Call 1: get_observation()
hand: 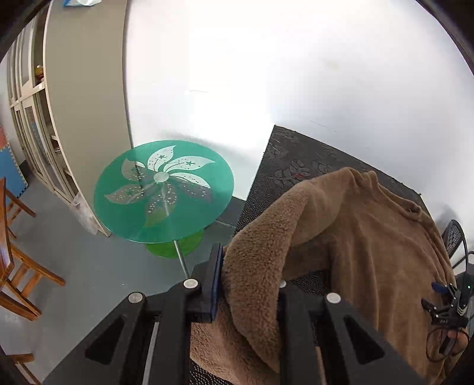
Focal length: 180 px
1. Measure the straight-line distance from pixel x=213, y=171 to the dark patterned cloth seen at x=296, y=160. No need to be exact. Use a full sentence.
The 3D distance between pixel x=213, y=171 and the dark patterned cloth seen at x=296, y=160 comes to 30 cm.
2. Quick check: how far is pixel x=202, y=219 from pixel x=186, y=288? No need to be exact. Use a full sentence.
The Euclidean distance from pixel x=202, y=219 to pixel x=186, y=288 measures 40 cm.
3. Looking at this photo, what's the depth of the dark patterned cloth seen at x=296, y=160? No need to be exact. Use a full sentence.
The camera depth at the dark patterned cloth seen at x=296, y=160 is 41 cm.
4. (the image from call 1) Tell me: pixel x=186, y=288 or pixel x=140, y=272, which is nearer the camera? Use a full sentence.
Between pixel x=186, y=288 and pixel x=140, y=272, the one more in the foreground is pixel x=186, y=288.
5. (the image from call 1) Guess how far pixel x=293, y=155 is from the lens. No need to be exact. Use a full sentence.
The camera sees pixel x=293, y=155 at a depth of 43 cm.
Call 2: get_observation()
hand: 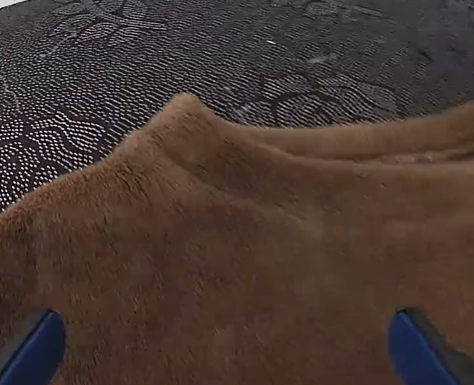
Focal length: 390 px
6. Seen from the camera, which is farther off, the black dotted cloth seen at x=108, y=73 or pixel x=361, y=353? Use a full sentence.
Between pixel x=361, y=353 and the black dotted cloth seen at x=108, y=73, the one that lies farther from the camera is the black dotted cloth seen at x=108, y=73.
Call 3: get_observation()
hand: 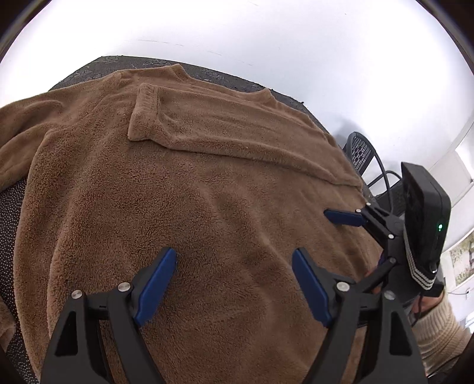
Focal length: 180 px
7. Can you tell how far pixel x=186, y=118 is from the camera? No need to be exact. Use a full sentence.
Pixel x=186, y=118 appears at a camera distance of 20 cm.
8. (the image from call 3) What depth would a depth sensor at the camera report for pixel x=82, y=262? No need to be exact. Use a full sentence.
Along the camera's viewing axis, pixel x=82, y=262 is 8 cm out.
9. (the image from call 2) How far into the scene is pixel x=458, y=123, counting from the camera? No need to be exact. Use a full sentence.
The camera depth at pixel x=458, y=123 is 17 cm.
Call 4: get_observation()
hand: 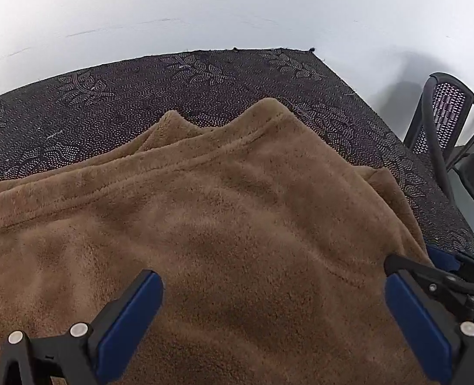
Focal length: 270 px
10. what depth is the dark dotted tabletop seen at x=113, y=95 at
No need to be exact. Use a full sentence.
The dark dotted tabletop seen at x=113, y=95 is at a depth of 29 cm.
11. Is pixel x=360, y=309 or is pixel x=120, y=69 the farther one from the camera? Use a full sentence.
Comparing how far pixel x=360, y=309 and pixel x=120, y=69 are from the camera, the farther is pixel x=120, y=69.
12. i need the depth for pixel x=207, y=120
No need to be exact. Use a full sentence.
The distance between the lens and pixel x=207, y=120 is 28 cm.
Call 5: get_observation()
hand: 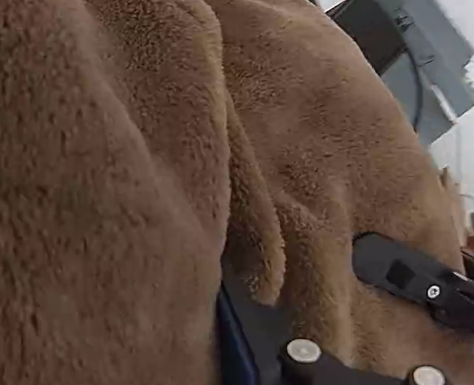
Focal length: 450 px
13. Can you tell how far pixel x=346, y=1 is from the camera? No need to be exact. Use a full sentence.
Relative to the camera, pixel x=346, y=1 sits at a depth of 152 cm.
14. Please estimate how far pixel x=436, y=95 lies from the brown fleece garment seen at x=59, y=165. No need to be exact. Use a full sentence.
A straight line from pixel x=436, y=95 to the brown fleece garment seen at x=59, y=165 would be 296 cm long.
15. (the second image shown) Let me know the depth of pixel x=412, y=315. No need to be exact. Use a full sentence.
The estimated depth of pixel x=412, y=315 from the camera is 10 cm.
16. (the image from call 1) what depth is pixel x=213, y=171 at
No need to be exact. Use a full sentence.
Pixel x=213, y=171 sits 62 cm from the camera.
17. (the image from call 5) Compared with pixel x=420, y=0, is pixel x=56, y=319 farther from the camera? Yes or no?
No.
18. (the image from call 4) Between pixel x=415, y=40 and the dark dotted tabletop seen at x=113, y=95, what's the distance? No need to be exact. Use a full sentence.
The distance separating pixel x=415, y=40 and the dark dotted tabletop seen at x=113, y=95 is roughly 69 cm.
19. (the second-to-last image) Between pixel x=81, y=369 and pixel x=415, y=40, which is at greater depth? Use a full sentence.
Of pixel x=81, y=369 and pixel x=415, y=40, the more distant from the viewpoint is pixel x=415, y=40.
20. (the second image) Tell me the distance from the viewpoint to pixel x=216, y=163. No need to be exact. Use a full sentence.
The distance between the lens and pixel x=216, y=163 is 14 cm.
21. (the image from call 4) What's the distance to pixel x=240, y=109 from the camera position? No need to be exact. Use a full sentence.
The estimated depth of pixel x=240, y=109 from the camera is 31 cm.
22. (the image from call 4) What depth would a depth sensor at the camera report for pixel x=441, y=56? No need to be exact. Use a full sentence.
In camera coordinates, pixel x=441, y=56 has a depth of 57 cm.
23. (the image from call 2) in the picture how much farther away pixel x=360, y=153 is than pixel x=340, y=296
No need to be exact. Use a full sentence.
The depth of pixel x=360, y=153 minus the depth of pixel x=340, y=296 comes out to 3 cm.
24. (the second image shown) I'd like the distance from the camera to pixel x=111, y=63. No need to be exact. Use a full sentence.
In camera coordinates, pixel x=111, y=63 has a depth of 21 cm.
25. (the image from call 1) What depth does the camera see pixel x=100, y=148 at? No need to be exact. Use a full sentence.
Relative to the camera, pixel x=100, y=148 sits at a depth of 71 cm.
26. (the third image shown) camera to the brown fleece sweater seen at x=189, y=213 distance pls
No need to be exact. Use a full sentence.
The brown fleece sweater seen at x=189, y=213 is at a depth of 14 cm.
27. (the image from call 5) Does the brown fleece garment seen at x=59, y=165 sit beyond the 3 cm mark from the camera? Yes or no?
Yes.
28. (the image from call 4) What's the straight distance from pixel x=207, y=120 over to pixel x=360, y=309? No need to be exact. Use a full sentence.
The direct distance between pixel x=207, y=120 and pixel x=360, y=309 works out to 23 cm.
